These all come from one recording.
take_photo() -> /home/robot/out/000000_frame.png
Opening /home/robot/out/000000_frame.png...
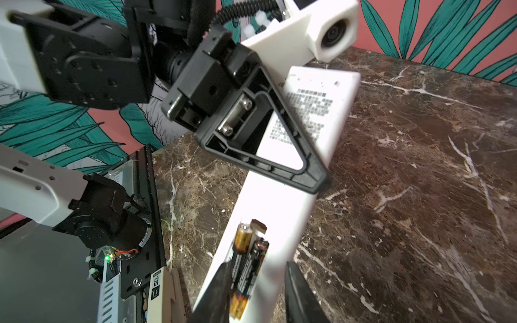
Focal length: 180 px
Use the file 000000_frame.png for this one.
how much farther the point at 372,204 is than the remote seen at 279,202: 174 mm
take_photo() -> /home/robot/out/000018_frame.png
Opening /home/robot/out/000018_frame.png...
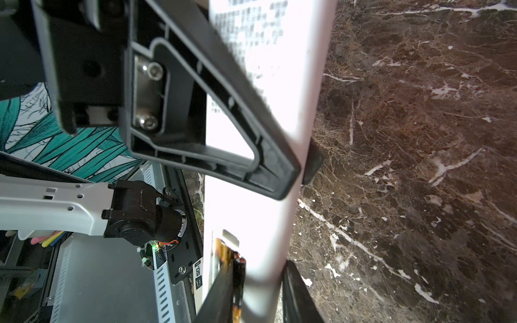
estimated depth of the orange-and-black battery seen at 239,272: 86 mm
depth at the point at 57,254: 620 mm
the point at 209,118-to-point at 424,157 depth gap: 167 mm
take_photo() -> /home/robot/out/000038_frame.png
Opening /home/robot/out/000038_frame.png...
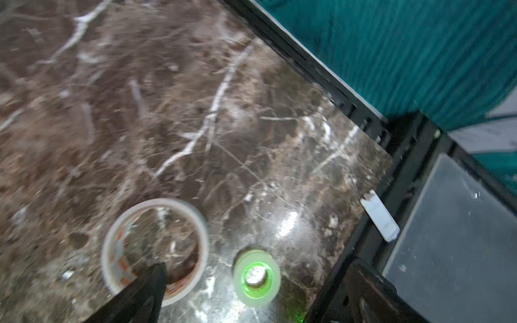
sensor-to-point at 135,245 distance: 184 mm
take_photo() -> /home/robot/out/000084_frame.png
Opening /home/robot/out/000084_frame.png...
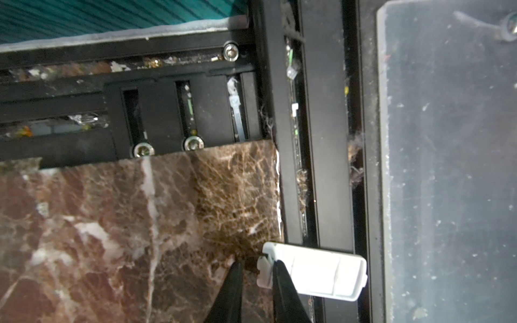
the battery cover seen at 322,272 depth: 103 mm
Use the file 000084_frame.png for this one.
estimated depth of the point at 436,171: 103 mm
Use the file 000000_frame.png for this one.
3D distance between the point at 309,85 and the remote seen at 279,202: 76 mm
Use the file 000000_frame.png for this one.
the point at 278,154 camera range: 120 mm
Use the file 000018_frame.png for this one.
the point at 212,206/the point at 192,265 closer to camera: The point at 212,206
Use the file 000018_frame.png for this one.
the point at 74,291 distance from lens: 484 mm
